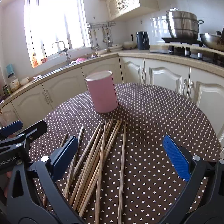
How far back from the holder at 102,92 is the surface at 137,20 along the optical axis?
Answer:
Approximately 0.859 m.
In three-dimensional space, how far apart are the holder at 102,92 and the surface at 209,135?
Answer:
Approximately 0.311 m.
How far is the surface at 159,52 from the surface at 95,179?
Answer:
Approximately 0.884 m.
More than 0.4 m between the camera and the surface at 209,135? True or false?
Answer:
False.
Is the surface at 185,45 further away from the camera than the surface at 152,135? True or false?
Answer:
True.
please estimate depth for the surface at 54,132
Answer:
Approximately 0.303 m.
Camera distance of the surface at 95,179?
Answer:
Approximately 0.165 m.
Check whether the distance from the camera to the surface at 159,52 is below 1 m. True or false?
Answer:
True.
